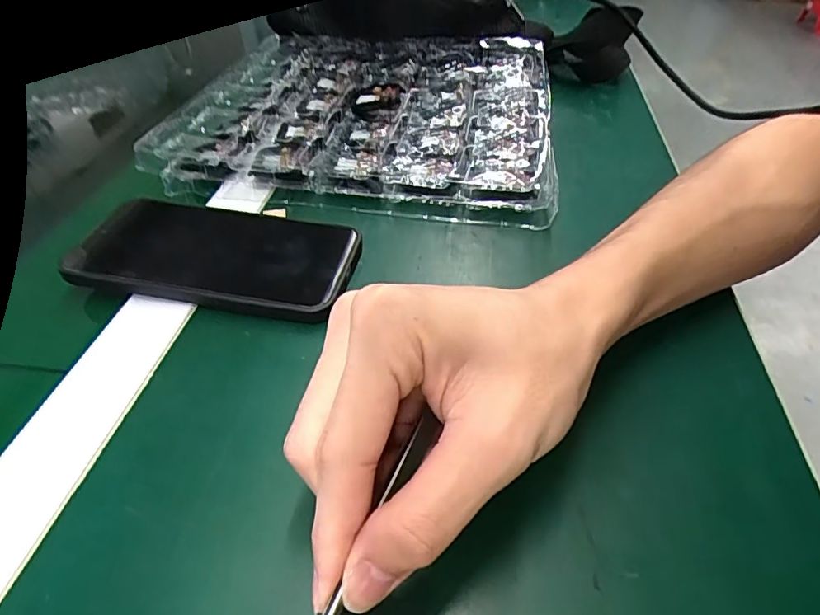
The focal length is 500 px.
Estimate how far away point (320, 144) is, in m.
0.412
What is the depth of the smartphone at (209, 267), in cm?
30.0
